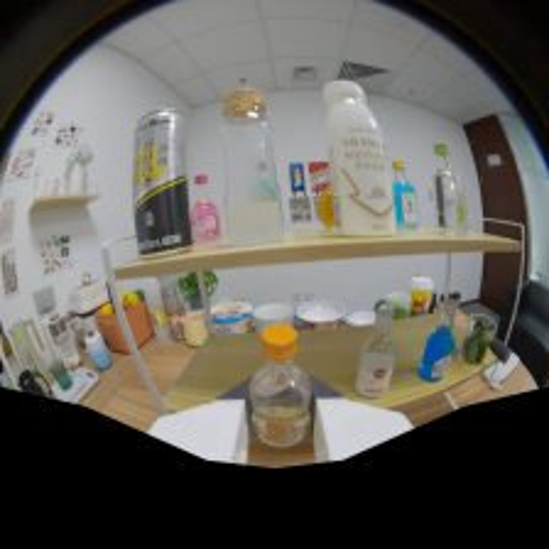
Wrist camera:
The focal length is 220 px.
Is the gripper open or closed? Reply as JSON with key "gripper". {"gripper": "open"}
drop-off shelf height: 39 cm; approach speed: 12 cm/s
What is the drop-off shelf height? The drop-off shelf height is 39 cm.
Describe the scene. A wide fisheye view shows a two-level wooden rack in a white-walled room, with a can and various bottles on its upper shelf. More bottles stand on the lower level, and a clear bottle with an orange cap sits between the white gripper fingers. Bowls, a plant and other items are visible in the background.
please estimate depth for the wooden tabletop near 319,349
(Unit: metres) Approx. 0.301 m.
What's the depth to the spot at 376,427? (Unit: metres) Approx. 0.058 m.
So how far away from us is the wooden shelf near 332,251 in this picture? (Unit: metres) Approx. 0.134 m.
